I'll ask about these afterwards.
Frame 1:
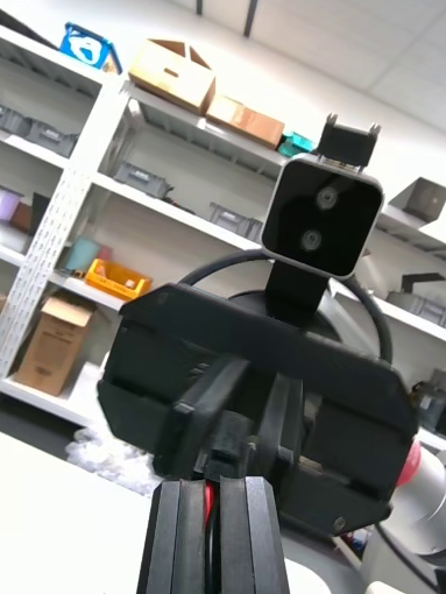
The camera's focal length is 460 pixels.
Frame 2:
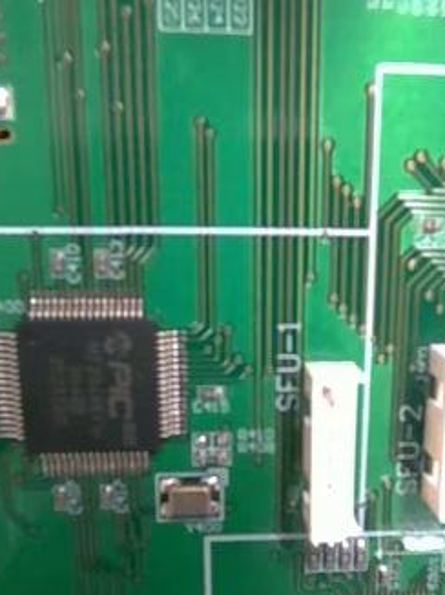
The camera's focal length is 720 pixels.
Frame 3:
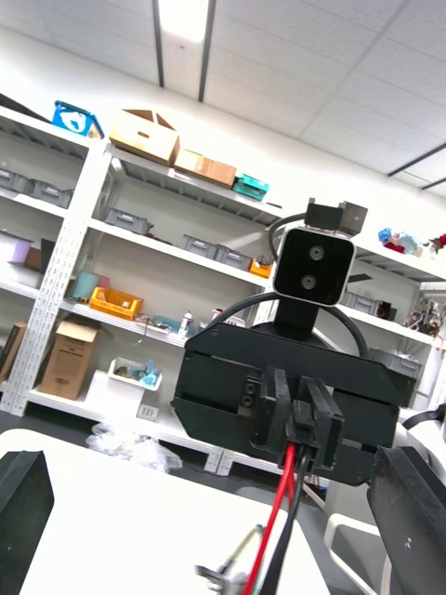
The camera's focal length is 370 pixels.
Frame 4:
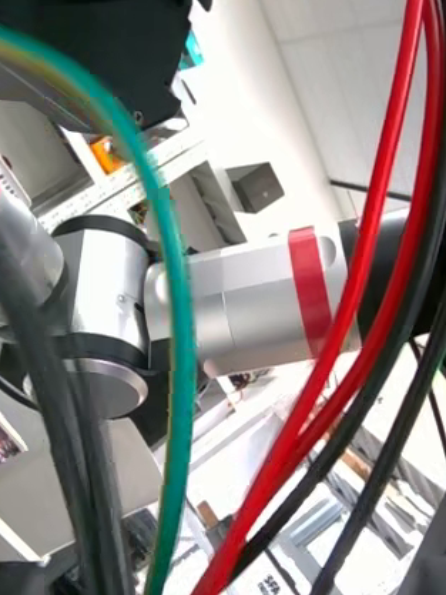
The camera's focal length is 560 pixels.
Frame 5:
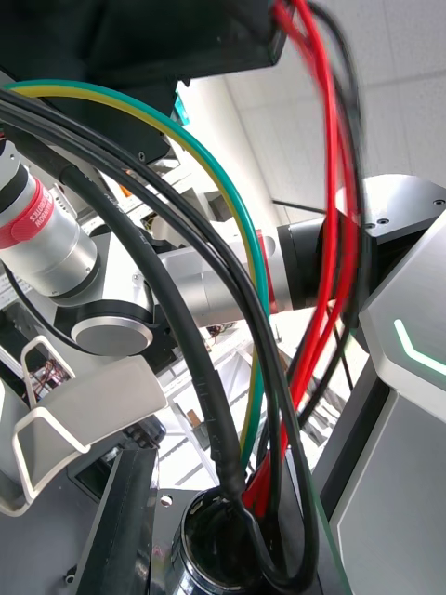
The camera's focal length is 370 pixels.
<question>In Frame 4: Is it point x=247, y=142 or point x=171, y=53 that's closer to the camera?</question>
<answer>point x=171, y=53</answer>
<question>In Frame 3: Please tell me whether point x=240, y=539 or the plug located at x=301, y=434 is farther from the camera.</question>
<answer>point x=240, y=539</answer>
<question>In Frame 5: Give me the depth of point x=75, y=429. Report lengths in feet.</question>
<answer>3.8 ft</answer>
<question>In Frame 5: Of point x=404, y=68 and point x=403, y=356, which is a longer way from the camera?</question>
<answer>point x=404, y=68</answer>
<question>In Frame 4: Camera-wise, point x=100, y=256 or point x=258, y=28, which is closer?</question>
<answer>point x=100, y=256</answer>
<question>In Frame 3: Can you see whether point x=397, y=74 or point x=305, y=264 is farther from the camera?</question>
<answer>point x=397, y=74</answer>
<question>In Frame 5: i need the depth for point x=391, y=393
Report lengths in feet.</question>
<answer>0.6 ft</answer>
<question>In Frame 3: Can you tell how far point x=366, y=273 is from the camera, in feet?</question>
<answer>9.0 ft</answer>
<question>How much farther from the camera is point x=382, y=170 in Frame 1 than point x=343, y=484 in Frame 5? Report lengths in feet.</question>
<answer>8.2 ft</answer>
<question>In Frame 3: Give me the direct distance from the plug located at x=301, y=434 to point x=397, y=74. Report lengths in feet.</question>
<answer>7.8 ft</answer>
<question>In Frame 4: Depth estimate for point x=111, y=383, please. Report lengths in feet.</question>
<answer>1.1 ft</answer>
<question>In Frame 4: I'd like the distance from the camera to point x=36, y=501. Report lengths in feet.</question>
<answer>4.0 ft</answer>
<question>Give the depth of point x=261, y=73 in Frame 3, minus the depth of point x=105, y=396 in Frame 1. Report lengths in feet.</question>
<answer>6.7 ft</answer>
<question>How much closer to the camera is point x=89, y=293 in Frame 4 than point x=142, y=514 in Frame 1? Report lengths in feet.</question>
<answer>1.5 ft</answer>
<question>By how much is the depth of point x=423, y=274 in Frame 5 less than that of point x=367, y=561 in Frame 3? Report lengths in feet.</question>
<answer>2.7 ft</answer>
